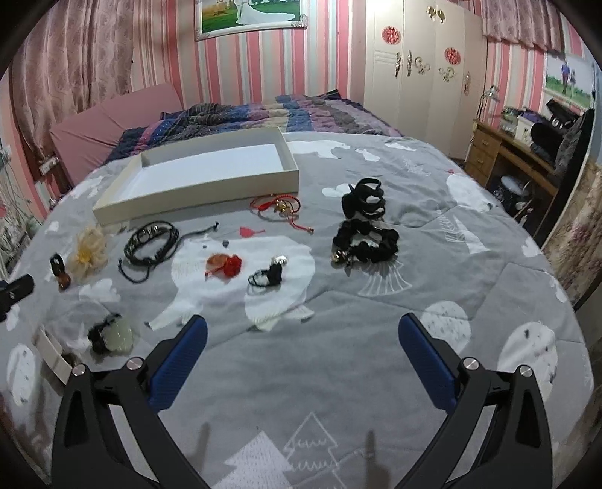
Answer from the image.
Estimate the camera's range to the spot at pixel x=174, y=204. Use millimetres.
281 mm
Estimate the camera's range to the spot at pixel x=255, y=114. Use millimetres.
1509 mm
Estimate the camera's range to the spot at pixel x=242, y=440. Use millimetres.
107 mm
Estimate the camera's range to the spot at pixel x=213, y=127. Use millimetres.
1419 mm
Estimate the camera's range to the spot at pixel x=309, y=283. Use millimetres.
205 mm
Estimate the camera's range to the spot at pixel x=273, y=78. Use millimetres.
2254 mm
